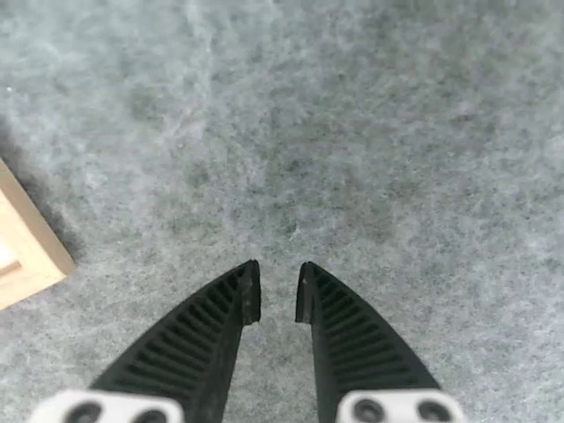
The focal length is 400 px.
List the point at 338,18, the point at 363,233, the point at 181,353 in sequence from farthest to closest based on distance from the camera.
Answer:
the point at 363,233 → the point at 338,18 → the point at 181,353

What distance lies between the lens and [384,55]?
0.396ft

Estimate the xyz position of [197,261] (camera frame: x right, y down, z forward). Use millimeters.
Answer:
(-33, 17, 140)

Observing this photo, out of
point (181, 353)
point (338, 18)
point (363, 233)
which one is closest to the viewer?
point (181, 353)

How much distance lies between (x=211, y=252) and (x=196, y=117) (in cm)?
4.6

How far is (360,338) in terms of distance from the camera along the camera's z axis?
0.307 ft

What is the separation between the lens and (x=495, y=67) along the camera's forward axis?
4.81 inches

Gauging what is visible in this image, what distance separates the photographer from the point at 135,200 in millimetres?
133

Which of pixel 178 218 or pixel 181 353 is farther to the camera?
pixel 178 218

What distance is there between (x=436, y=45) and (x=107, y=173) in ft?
0.363

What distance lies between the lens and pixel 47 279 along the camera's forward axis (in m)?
0.132

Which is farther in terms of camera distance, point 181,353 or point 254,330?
point 254,330

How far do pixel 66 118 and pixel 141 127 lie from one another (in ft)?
0.077

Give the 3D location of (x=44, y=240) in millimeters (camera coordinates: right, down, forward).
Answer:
(-81, 9, 131)

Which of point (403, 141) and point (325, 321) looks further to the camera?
point (403, 141)

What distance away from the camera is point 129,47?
11.9 cm

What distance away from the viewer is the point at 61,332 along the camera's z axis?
0.149m

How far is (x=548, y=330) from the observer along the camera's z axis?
0.490ft

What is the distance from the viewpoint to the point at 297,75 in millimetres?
122

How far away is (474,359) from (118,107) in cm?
15.5

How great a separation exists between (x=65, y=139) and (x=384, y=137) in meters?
0.102

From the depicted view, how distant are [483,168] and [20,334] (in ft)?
0.578

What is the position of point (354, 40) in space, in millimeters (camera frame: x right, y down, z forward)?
(19, -51, 119)
